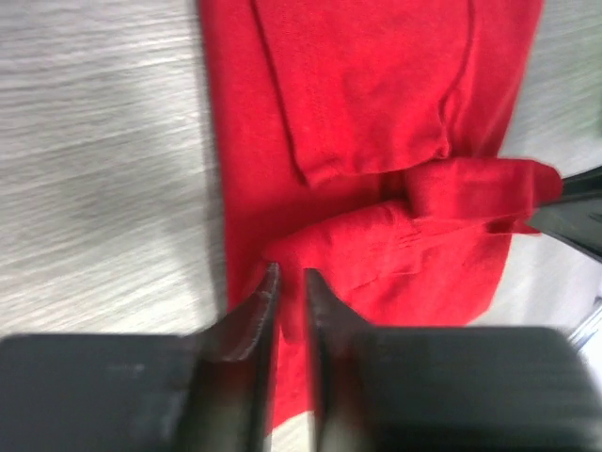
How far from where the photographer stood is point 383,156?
8.22 inches

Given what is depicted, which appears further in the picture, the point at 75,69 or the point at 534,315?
the point at 534,315

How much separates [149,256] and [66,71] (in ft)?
0.270

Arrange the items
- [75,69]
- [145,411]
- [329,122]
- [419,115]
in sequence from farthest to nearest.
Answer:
[419,115]
[329,122]
[75,69]
[145,411]

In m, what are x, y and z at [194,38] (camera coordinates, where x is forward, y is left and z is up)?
(0.155, 0.045, 0.080)

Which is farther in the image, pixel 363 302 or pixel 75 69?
pixel 363 302

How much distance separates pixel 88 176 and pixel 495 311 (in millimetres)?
416

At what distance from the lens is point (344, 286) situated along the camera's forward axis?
197mm

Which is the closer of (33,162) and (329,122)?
(33,162)

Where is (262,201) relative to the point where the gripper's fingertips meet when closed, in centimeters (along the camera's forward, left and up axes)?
(3.8, 1.6, 3.1)

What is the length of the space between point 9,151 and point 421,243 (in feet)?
0.689

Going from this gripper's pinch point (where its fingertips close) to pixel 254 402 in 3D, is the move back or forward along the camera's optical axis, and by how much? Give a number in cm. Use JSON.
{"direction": "back", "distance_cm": 8.5}

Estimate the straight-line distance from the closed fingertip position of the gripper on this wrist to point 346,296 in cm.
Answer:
8.1

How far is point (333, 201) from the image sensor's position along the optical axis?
21.0cm

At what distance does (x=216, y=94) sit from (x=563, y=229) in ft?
0.756

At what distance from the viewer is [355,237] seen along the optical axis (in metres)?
0.195

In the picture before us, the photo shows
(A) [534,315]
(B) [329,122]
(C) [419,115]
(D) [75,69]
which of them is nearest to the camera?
(D) [75,69]

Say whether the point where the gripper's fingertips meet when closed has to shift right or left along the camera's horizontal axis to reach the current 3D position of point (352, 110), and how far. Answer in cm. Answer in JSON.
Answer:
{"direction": "right", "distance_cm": 3.1}

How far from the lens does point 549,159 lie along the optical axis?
373 mm

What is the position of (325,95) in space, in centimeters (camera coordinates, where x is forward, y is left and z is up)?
(18.9, -1.2, 6.8)

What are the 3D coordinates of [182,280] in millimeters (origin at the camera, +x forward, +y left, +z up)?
(186, 60, -26)

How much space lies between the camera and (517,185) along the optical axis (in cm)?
24.1

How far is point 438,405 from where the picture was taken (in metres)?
0.030

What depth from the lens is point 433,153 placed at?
0.224m

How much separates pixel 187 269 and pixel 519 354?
0.563ft

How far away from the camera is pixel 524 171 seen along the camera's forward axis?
0.242m

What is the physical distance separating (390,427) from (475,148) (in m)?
0.260
